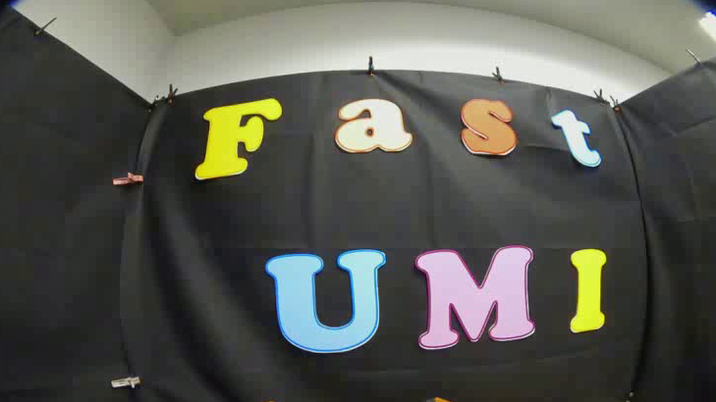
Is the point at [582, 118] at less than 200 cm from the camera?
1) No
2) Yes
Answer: 2
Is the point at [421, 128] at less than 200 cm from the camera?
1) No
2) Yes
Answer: 2
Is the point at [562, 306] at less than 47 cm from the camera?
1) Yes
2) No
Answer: 2
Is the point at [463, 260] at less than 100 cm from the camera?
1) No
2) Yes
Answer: 2
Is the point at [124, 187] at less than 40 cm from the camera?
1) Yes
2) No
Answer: 2
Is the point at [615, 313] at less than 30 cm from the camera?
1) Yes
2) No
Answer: 2
